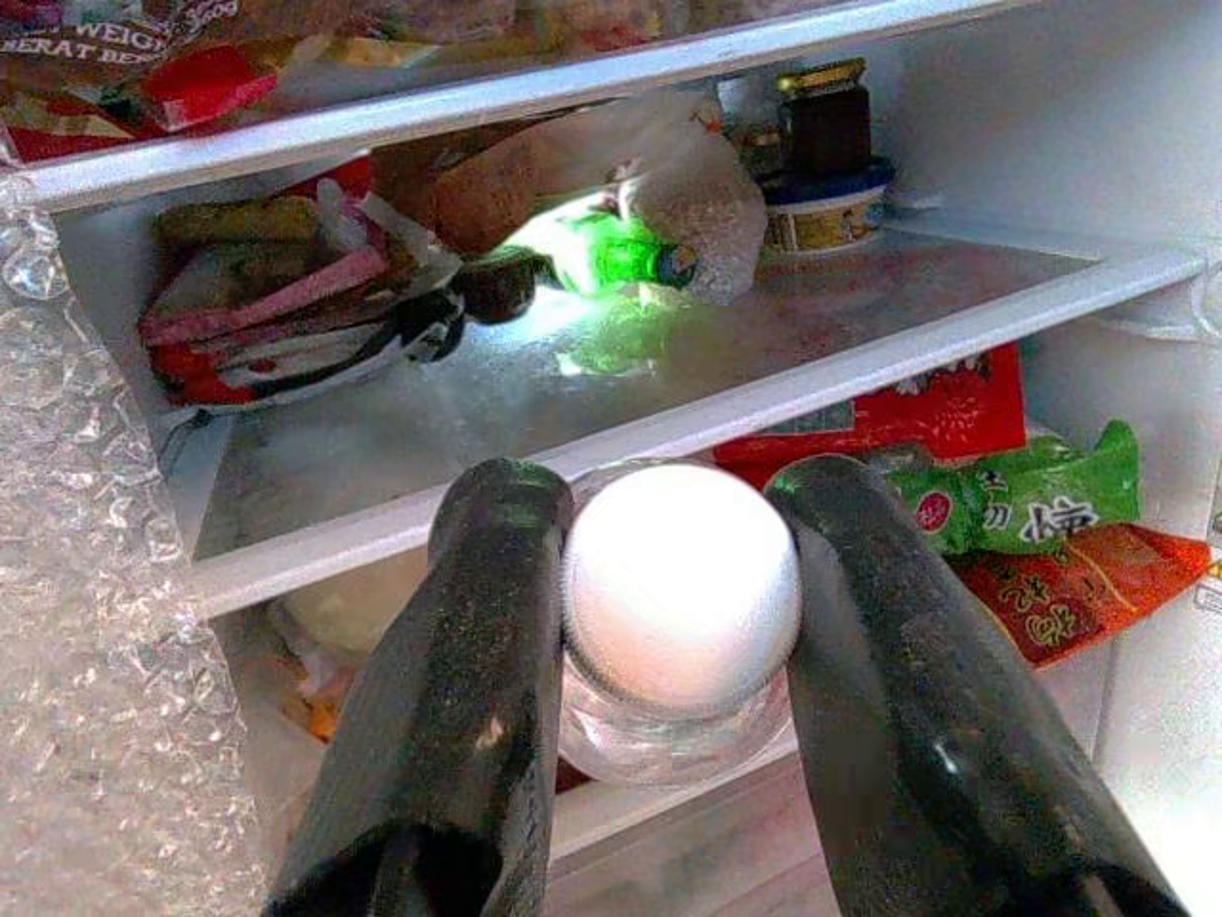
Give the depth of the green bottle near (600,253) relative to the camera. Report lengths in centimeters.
Around 56.8 cm
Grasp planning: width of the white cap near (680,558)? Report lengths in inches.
Around 1.0 in
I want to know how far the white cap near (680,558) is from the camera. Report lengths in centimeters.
Around 8.1 cm
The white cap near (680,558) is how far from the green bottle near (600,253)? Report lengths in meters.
Around 0.512 m
